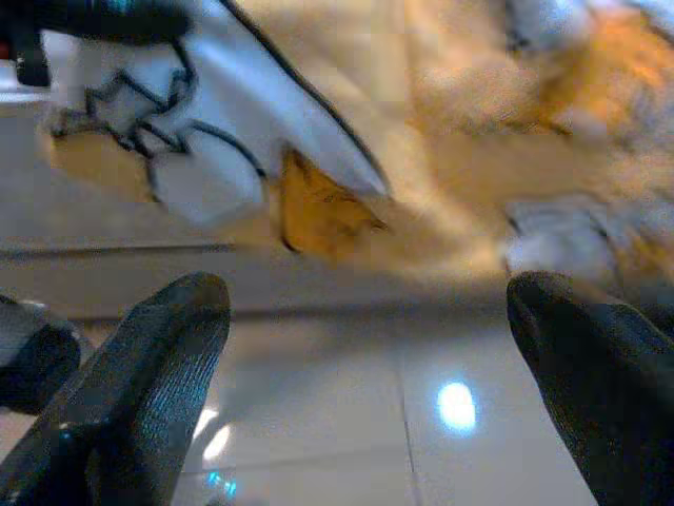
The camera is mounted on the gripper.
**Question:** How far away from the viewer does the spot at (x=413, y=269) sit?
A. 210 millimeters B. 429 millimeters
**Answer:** B

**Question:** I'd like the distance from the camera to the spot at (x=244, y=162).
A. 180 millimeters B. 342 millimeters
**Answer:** B

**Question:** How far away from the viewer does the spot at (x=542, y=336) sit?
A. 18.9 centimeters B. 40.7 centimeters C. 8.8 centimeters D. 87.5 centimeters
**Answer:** C

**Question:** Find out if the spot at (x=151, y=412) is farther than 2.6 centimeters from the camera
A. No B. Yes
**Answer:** B

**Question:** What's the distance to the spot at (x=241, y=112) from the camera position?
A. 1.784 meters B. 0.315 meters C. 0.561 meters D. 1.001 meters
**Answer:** B

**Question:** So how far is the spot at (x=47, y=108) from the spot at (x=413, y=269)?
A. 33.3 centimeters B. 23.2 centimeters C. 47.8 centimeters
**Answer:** A

